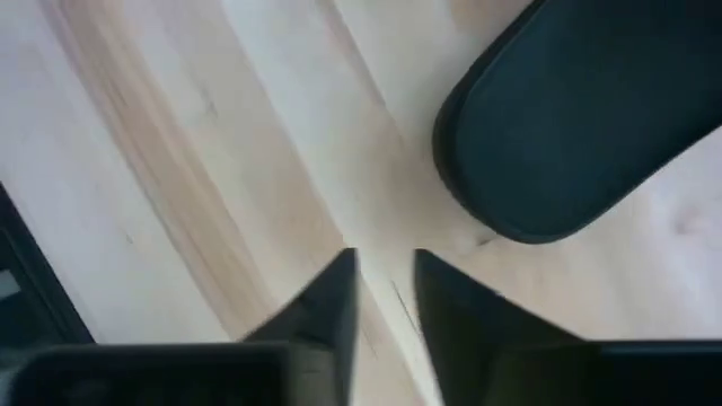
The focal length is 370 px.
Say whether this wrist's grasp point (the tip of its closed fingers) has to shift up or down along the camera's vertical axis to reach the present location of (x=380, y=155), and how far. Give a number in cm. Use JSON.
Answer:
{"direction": "up", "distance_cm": 4.0}

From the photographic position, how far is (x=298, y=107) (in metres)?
0.168

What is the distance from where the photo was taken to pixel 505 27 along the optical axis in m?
0.159

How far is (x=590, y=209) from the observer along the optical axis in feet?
0.510

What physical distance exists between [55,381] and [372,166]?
0.142 metres

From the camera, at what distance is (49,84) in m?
0.173

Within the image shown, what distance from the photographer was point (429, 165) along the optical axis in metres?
0.167

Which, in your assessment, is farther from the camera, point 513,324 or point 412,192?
point 412,192

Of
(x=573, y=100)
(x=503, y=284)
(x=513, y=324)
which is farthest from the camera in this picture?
(x=503, y=284)

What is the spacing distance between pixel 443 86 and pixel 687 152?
0.367 feet

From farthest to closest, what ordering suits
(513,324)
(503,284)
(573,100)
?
(503,284), (573,100), (513,324)

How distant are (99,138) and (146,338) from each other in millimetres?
102

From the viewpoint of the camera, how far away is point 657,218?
165 mm

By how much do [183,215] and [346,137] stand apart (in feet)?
0.286

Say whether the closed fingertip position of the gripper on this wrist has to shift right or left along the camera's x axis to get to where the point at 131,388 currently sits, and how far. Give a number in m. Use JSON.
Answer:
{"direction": "left", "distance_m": 0.033}

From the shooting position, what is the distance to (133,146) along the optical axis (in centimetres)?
17.4

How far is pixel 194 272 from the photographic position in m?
0.179

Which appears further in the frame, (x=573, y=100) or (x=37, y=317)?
(x=37, y=317)

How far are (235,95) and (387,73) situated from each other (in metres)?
0.070

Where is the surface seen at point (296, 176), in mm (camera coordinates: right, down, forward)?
(-29, -12, 171)

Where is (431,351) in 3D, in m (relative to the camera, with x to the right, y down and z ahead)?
(0.018, 0.037, 0.090)

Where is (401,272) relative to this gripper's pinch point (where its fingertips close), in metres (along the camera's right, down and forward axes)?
(0.009, 0.015, 0.064)

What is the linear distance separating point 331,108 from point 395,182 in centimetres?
4.4

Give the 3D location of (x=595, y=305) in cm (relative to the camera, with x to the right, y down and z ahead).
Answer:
(11.1, 4.9, 17.1)

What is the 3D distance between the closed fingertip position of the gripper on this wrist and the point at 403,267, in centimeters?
6.6

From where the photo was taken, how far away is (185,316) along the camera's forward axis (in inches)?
7.17
